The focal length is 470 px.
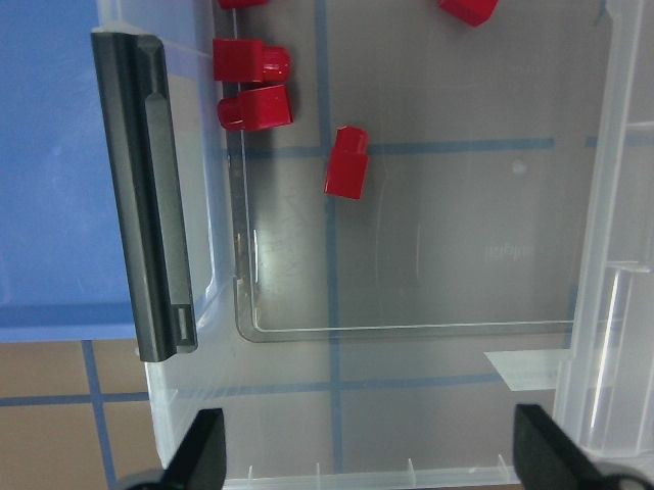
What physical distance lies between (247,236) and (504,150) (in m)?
0.24

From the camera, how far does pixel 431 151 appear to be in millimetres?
421

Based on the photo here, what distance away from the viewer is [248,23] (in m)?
0.39

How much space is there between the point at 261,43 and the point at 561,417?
36.1 centimetres

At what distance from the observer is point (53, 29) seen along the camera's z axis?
381mm

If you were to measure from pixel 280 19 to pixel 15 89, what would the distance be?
0.23m

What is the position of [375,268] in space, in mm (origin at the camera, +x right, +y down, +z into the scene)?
(43, 21, 447)

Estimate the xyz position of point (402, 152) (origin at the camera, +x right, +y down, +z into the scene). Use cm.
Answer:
(6.4, -8.4, 42.0)

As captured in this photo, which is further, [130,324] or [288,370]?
[288,370]

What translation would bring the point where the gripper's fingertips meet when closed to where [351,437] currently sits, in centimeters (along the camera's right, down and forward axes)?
(1.0, 14.2, 33.5)

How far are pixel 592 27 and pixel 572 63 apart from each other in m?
0.03

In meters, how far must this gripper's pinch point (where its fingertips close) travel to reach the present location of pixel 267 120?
0.27

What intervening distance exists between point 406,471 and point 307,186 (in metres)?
0.24

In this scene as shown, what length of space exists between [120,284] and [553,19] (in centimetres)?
44.4

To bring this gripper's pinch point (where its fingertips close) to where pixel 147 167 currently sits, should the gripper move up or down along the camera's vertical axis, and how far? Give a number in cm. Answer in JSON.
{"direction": "up", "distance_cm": 9.9}

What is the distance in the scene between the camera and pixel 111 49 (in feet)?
0.75

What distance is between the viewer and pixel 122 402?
47.3cm

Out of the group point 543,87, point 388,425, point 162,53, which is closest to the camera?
point 162,53

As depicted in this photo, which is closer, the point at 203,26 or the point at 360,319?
the point at 203,26

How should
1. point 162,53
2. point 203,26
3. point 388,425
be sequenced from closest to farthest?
1. point 162,53
2. point 203,26
3. point 388,425

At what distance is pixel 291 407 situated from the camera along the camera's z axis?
48.2 cm

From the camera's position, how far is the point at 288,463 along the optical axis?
19.71 inches

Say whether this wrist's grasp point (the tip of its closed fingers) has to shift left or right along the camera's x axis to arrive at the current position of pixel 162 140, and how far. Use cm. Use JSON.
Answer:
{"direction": "left", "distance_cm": 9.9}

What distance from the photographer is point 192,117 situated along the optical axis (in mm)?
328

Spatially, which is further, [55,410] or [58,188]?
[55,410]

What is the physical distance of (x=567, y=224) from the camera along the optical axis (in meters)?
0.44

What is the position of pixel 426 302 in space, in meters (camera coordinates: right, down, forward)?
(0.094, 0.054, 0.459)
